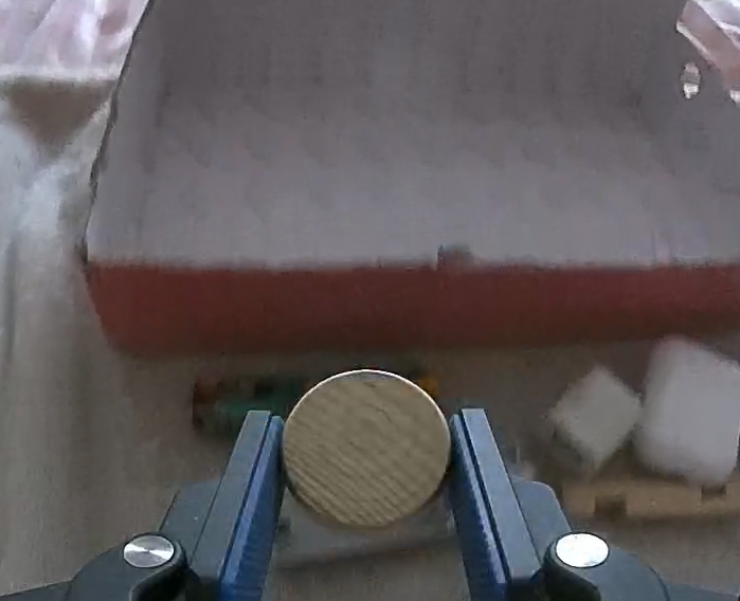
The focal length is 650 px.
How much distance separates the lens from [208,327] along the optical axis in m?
0.208

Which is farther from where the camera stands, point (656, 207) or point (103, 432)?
point (656, 207)

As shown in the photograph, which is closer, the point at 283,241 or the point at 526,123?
the point at 283,241

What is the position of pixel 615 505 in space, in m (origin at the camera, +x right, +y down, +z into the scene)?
(0.080, 0.068, 0.196)

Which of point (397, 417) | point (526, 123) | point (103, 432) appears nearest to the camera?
point (397, 417)

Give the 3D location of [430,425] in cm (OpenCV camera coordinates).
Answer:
(1.1, 2.3, 11.5)

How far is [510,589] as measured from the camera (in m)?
0.075

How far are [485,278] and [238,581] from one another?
13.6cm

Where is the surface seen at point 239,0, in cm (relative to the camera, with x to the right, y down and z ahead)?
(-6.0, -13.7, 27.3)

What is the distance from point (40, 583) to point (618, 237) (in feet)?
0.867

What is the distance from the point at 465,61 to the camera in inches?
12.62

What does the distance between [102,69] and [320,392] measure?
30.6cm

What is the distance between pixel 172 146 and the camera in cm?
28.5

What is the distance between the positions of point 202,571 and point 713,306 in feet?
0.743

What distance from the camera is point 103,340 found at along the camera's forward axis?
221 millimetres

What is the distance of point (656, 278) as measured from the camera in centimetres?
21.1

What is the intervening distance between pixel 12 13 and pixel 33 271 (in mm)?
250

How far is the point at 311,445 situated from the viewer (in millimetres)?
114

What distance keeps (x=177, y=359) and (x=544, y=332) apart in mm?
130

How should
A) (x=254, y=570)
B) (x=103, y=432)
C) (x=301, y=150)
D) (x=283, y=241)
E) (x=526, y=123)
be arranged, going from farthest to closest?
(x=526, y=123), (x=301, y=150), (x=283, y=241), (x=103, y=432), (x=254, y=570)

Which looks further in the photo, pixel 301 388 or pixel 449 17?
pixel 449 17

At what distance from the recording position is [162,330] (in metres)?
0.210

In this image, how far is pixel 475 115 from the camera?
1.058ft
